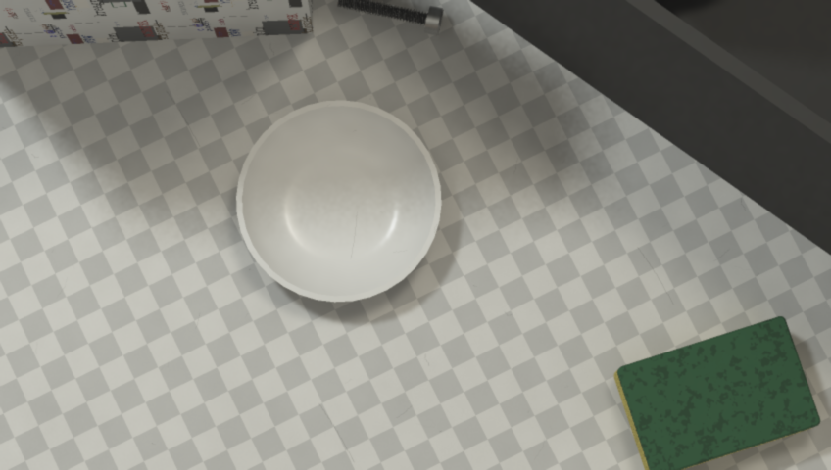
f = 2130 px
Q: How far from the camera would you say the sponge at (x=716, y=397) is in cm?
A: 108.1
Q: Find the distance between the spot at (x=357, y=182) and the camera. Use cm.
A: 112.0
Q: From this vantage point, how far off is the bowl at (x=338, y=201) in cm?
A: 111.8
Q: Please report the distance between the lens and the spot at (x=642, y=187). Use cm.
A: 112.4
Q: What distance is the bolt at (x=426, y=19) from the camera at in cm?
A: 112.4
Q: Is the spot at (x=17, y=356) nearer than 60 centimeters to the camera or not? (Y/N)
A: N
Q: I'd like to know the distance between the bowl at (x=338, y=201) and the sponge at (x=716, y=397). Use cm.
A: 22.1
